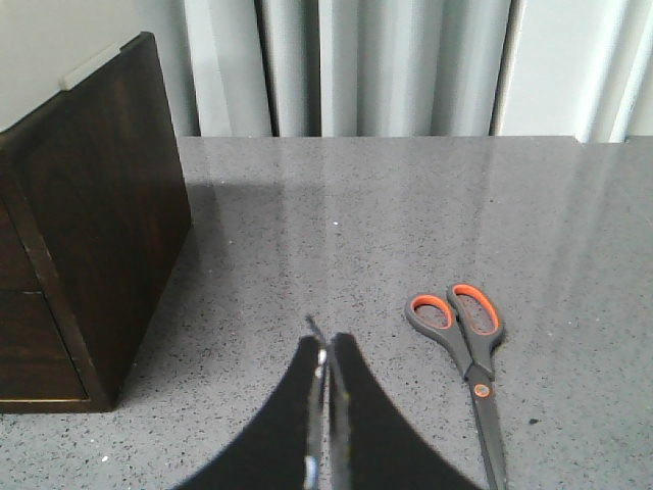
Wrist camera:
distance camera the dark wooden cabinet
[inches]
13.5 in, roughly.
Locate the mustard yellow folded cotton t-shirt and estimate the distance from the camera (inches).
I can't spot any mustard yellow folded cotton t-shirt.
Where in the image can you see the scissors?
<472, 353>
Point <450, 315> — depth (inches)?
Point <450, 315> sits about 16.8 in away.
